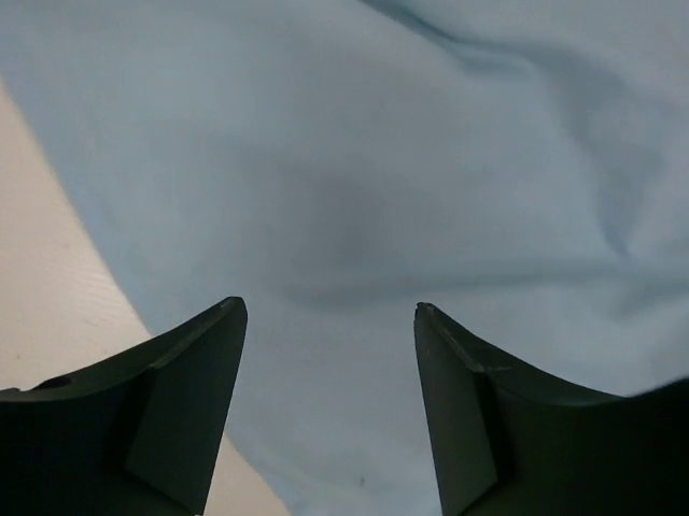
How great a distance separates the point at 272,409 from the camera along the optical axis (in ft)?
1.104

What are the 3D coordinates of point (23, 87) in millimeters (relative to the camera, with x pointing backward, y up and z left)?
(-232, 97, 179)

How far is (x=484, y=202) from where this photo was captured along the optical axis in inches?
11.95

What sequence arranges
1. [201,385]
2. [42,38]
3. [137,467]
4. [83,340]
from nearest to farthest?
[137,467] → [201,385] → [42,38] → [83,340]

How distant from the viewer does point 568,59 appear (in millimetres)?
270

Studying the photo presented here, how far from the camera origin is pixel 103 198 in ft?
0.857

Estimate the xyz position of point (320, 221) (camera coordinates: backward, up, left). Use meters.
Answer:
(-0.290, 0.027, 0.017)

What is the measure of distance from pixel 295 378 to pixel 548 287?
0.208m

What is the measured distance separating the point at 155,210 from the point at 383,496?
0.321 m

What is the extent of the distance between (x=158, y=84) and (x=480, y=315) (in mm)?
271

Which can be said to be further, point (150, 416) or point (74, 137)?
point (74, 137)

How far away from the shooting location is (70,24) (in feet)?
0.741

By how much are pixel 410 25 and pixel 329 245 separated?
0.147m

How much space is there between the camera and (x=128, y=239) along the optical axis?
0.273 meters

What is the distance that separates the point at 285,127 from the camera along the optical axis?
0.264m

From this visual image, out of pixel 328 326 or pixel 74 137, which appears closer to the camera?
pixel 74 137

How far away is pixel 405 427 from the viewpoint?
1.197ft

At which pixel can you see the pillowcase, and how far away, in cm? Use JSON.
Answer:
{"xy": [410, 161], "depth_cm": 28.5}
